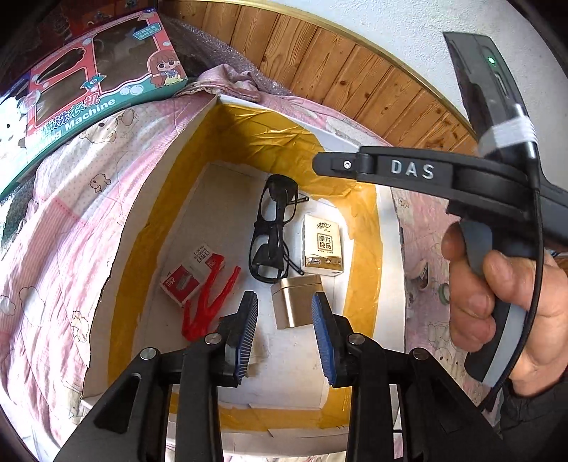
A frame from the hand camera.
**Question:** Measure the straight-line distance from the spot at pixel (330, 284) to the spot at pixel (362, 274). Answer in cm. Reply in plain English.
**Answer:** That's roughly 5.9 cm.

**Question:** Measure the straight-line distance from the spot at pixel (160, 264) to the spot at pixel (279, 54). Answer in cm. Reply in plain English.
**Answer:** That's roughly 49.9 cm.

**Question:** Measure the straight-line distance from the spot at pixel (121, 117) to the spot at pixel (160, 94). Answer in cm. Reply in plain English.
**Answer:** That's roughly 8.2 cm.

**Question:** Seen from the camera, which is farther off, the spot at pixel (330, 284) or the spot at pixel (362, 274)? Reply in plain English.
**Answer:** The spot at pixel (330, 284) is further away.

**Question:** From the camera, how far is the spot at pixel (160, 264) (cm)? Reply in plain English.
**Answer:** Roughly 20.5 cm.

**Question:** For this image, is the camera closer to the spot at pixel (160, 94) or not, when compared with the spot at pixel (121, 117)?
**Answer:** no

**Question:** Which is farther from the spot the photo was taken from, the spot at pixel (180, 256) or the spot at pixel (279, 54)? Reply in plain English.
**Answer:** The spot at pixel (279, 54) sits farther back.

